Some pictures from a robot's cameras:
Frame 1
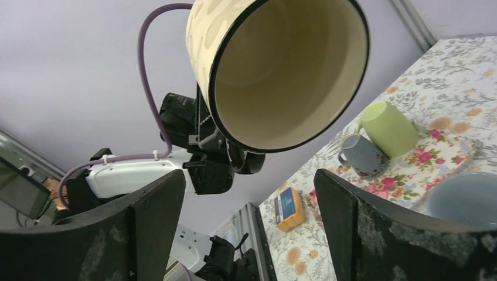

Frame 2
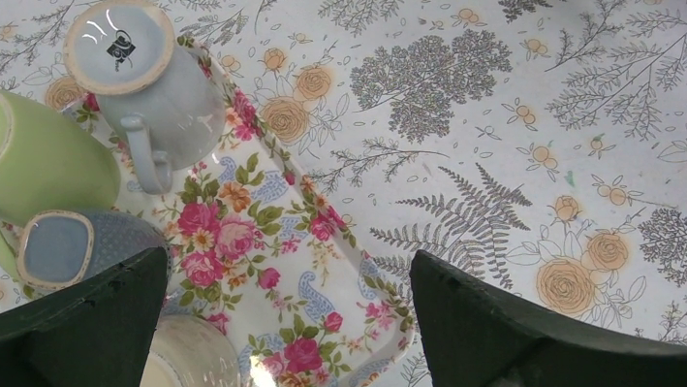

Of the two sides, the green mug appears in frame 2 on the left.
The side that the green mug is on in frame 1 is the right.
